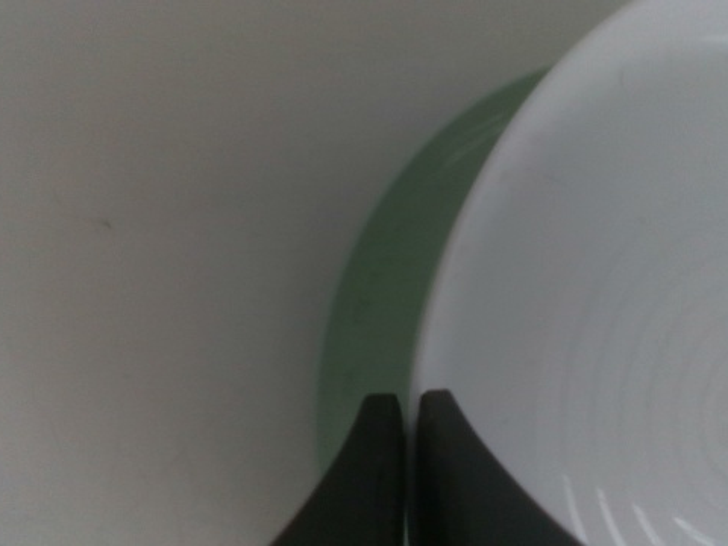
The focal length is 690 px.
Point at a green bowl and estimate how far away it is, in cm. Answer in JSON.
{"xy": [389, 272], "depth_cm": 18.4}
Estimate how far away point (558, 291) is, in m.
0.135
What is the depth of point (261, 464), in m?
0.167
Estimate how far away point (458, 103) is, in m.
0.195
